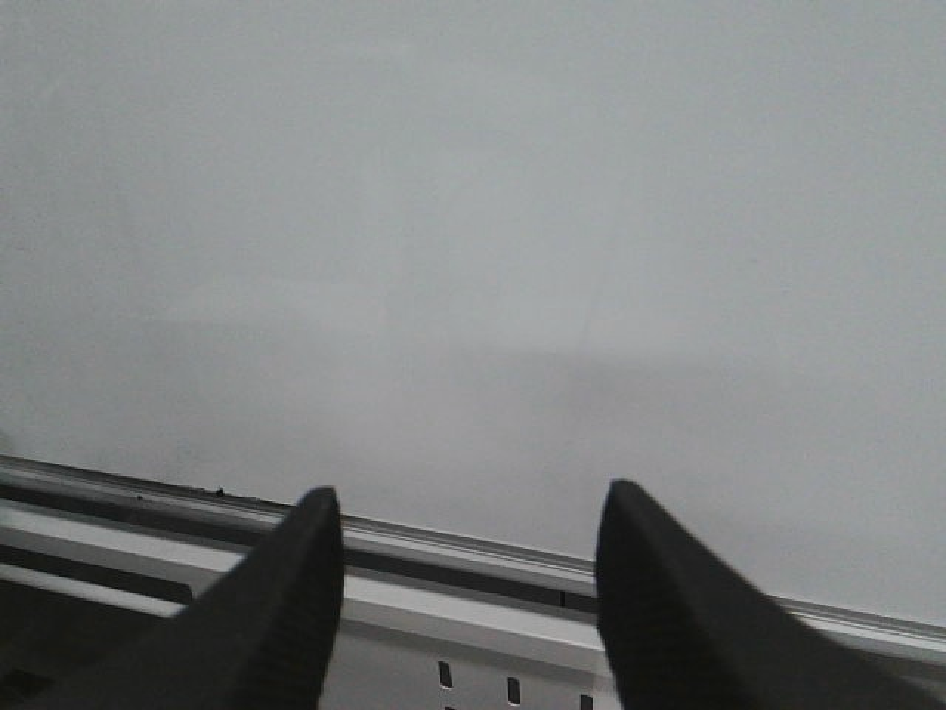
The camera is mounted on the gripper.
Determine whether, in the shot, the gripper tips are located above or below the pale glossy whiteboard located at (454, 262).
below

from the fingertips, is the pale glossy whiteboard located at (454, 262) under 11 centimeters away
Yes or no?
no

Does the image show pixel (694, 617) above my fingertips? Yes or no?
no

